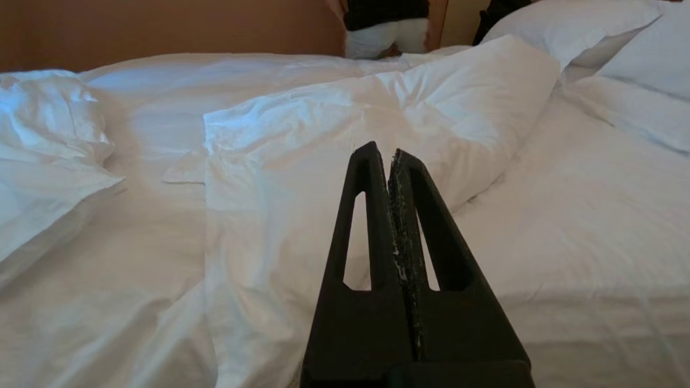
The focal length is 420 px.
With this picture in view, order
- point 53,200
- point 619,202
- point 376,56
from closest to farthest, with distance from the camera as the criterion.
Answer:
point 53,200 < point 619,202 < point 376,56

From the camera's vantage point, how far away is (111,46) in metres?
2.49

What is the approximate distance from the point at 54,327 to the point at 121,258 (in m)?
0.09

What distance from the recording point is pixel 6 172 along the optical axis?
0.55 metres

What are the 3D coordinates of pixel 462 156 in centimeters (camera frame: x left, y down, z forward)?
(-19.3, -6.1, 68.4)

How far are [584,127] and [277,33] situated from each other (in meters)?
2.00

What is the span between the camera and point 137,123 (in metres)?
0.96

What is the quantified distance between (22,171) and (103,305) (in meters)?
0.23

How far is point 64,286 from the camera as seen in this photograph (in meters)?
0.48

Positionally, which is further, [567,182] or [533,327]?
[567,182]

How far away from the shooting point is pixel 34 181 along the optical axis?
20.17 inches

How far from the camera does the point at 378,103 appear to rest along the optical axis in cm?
86.8

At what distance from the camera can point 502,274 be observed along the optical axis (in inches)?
21.32

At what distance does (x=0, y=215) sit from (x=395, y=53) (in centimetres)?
166.1

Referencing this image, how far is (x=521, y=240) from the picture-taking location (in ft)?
1.93

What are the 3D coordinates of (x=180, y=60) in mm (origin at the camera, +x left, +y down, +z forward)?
(664, -543, 1717)

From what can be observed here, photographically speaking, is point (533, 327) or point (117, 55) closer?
point (533, 327)

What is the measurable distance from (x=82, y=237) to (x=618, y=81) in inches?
52.84

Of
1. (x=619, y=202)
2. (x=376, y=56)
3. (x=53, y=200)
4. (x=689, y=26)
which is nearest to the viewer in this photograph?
(x=53, y=200)

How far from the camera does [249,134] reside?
2.704ft

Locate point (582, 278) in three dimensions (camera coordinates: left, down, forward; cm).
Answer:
(-31.1, 11.1, 54.6)

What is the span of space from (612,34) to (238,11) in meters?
1.96

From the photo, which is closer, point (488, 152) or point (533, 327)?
point (533, 327)
